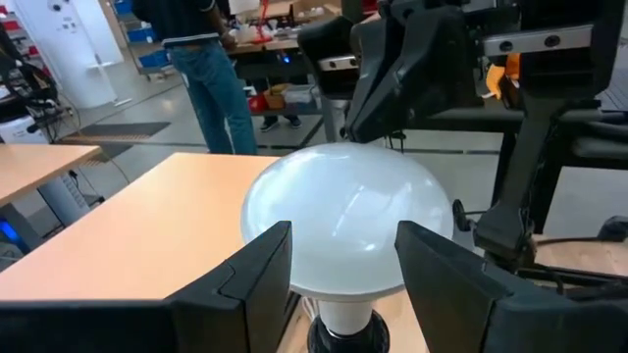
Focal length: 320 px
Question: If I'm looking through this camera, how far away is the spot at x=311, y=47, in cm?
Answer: Around 24.3 cm.

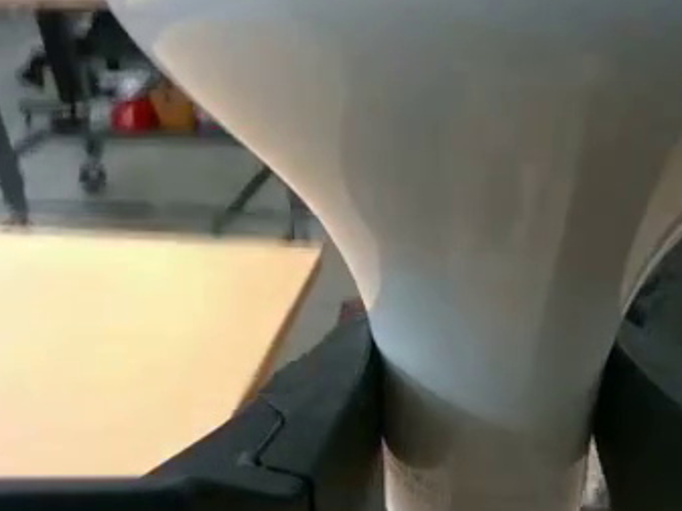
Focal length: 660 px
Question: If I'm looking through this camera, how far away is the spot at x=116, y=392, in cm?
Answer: Around 75.6 cm.

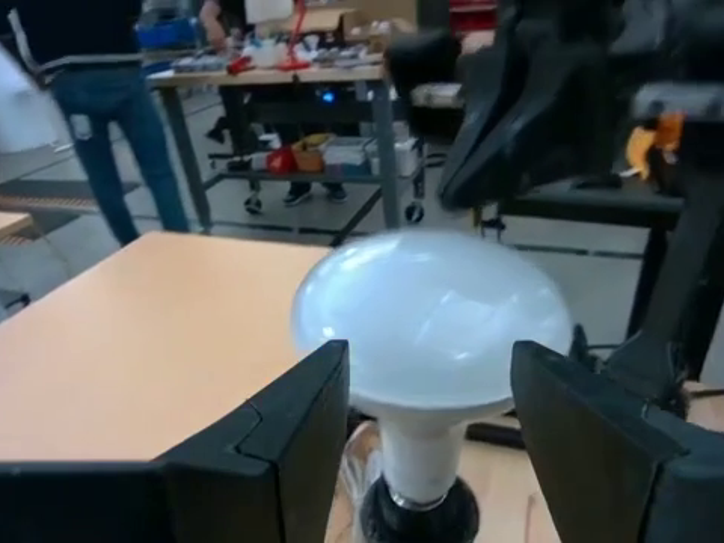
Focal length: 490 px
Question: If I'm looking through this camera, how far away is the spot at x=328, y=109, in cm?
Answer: Around 238.9 cm.

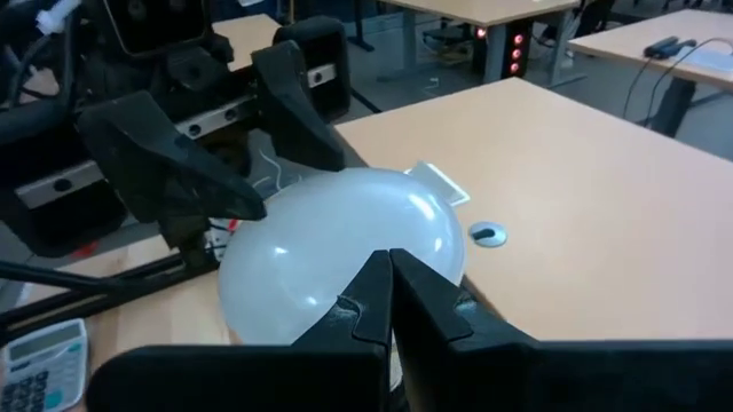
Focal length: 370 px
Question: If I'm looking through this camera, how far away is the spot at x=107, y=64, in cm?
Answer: Around 18.8 cm.

